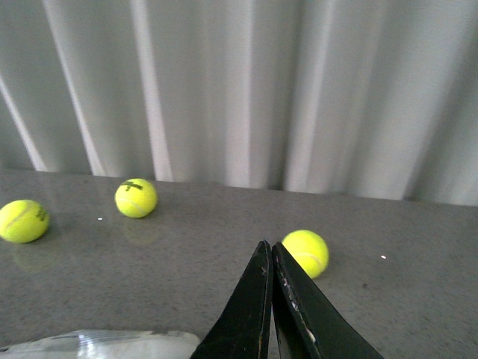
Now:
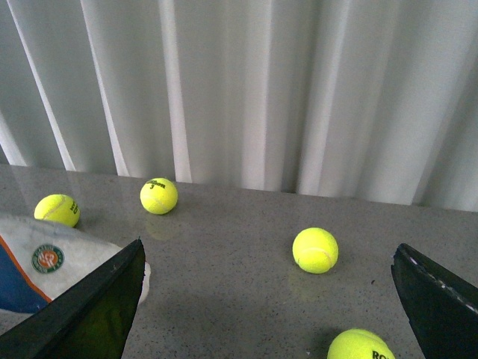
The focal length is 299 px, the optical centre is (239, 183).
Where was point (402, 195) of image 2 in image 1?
[393, 190]
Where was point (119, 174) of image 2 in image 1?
[95, 174]
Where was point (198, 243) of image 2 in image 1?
[179, 248]
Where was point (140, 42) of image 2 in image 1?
[110, 30]
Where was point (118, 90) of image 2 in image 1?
[88, 84]
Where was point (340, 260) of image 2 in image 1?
[330, 263]
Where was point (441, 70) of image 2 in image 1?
[433, 59]
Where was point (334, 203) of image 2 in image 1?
[323, 200]
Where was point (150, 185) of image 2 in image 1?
[126, 186]
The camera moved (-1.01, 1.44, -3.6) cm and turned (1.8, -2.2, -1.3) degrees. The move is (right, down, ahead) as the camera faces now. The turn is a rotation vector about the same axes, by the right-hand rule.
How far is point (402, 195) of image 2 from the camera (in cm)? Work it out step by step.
Same point in image 1: (393, 190)
Lens distortion: small
Without the rotation = (393, 190) rotated by (-1.8, 2.2, 1.3) degrees = (408, 203)
Shift in y = 203 − 195 = 8 px, too small to triangulate
Estimated depth ≈ 63.8 cm
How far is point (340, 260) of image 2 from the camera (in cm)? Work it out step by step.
Same point in image 1: (330, 263)
Lens distortion: small
Without the rotation = (330, 263) rotated by (-1.8, 2.2, 1.3) degrees = (342, 276)
Shift in y = 276 − 260 = 16 px
Pixels from centre = 276 − 183 = 93 px
Depth = (focal length × move down − pixels from centre × move ahead) / shift = (299 × 1.44 − 93 × (-3.6)) / 16 = (430.56 − (-334.8)) / 16 = 765.36 / 16 = 47.8 cm
